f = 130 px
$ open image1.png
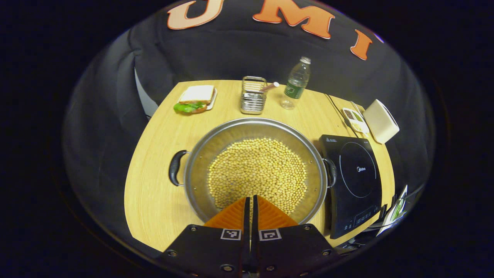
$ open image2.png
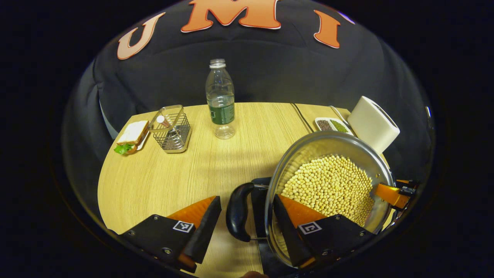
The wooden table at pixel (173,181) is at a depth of eight inches.
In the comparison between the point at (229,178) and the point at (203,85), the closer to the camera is the point at (229,178).
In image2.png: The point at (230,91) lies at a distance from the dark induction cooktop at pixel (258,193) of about nine inches.
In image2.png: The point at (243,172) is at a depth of nine inches.
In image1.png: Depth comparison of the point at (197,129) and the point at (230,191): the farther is the point at (197,129).
